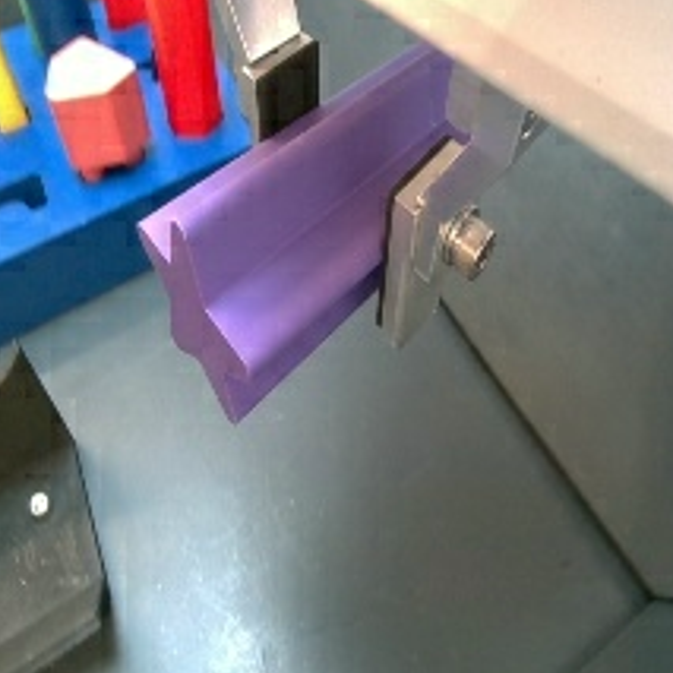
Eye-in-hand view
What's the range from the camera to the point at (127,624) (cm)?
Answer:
Roughly 24.9 cm from the viewpoint.
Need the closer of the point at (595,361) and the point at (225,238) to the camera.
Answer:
The point at (225,238), I think.
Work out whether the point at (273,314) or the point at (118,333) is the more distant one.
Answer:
The point at (118,333) is further away.
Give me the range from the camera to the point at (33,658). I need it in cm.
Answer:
20.6 cm or so.
